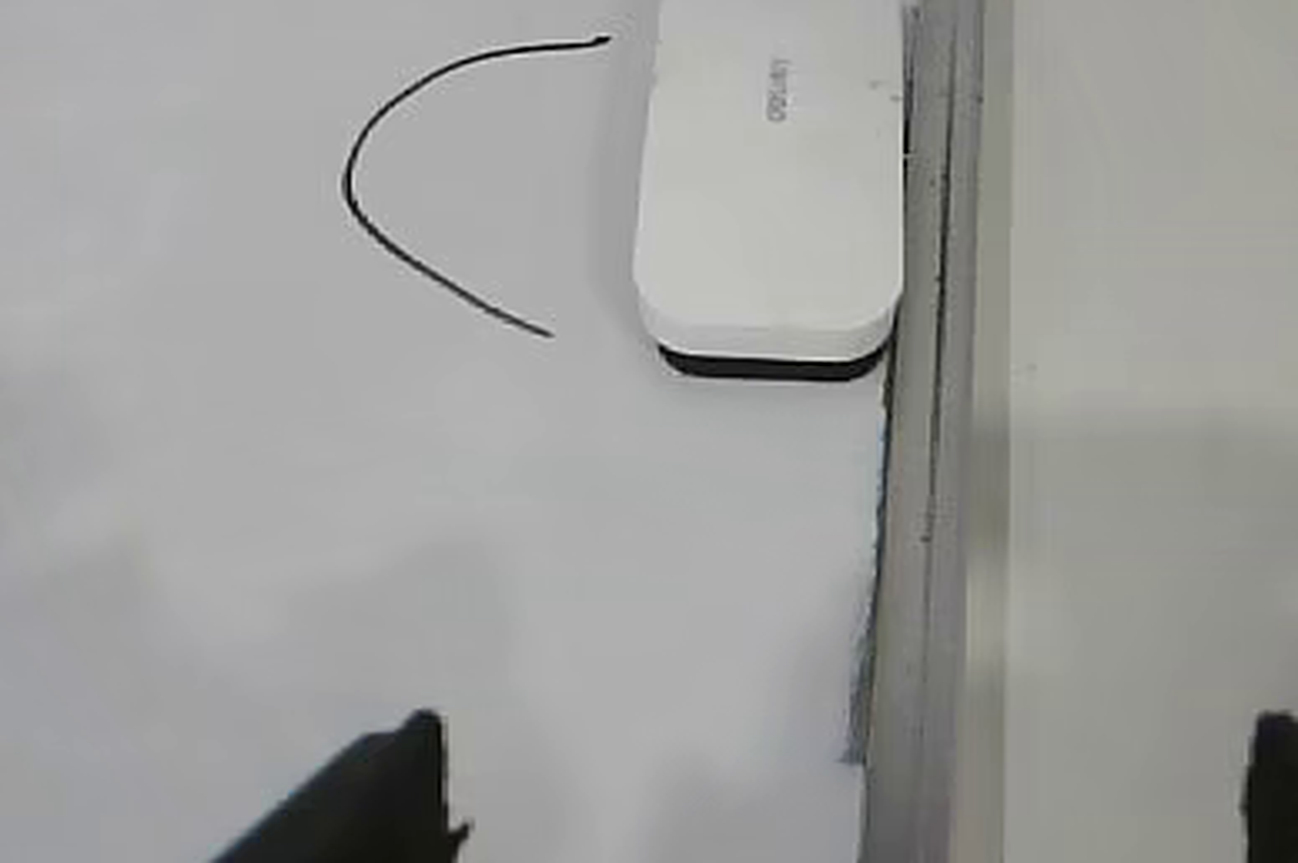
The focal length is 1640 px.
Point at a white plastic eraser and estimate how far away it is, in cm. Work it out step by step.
Position in the image: (771, 162)
Endpoints: (642, 163), (903, 168)
Size in the image = √((903 − 642)² + (168 − 163)²) = 261 px
True size ≈ 6.2 cm
Distance from the camera = focal length × true size ÷ size in the image = 1640 × 6.2 ÷ 261 = 39.0 cm
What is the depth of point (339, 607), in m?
0.34
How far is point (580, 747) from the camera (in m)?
0.33
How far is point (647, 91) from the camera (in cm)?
44.4
